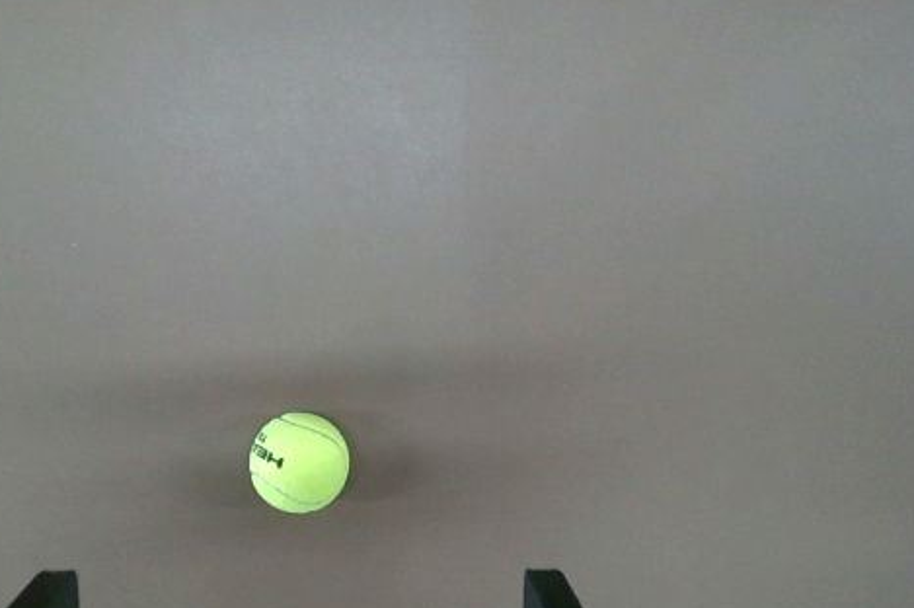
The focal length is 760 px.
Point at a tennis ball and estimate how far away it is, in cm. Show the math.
Position in the image: (299, 455)
Endpoints: (250, 462), (347, 462)
Apparent size = 347 − 250 = 97 px
Real size ≈ 6.2 cm
Distance from the camera = focal length × real size / apparent size = 760 × 6.2 / 97 = 48.6 cm
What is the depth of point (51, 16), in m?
0.501
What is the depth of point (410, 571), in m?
0.545
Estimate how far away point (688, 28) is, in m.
0.511
